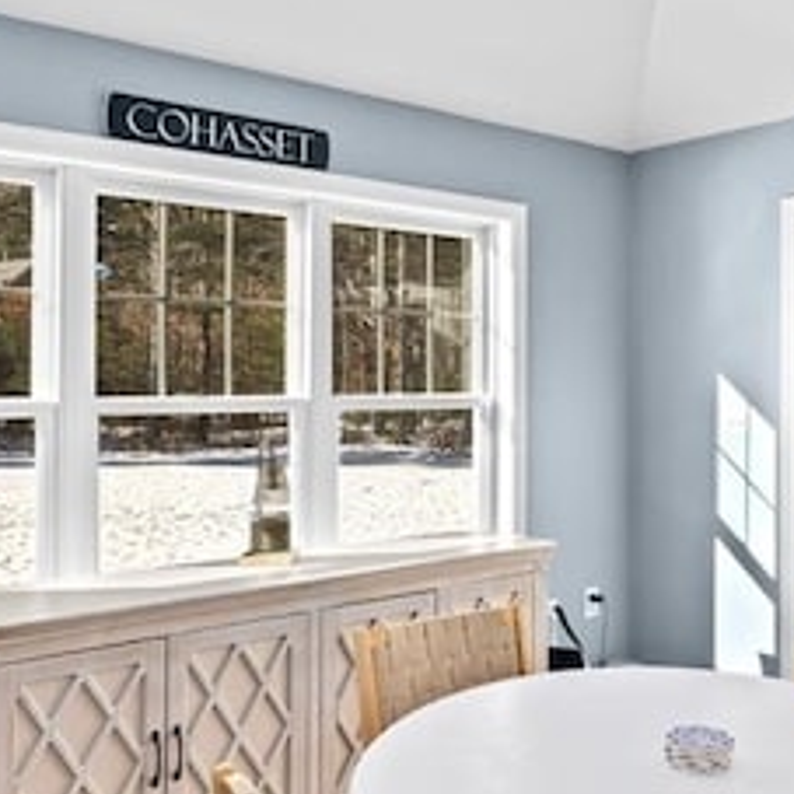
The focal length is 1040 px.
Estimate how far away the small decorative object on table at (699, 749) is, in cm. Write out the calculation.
Endpoints: (663, 749), (734, 749)
Physical size ≈ 12.4 cm
Size in the image = 734 - 663 = 71 px
Depth = focal length · physical size / size in the image = 1040 · 12.4 / 71 = 181.6 cm
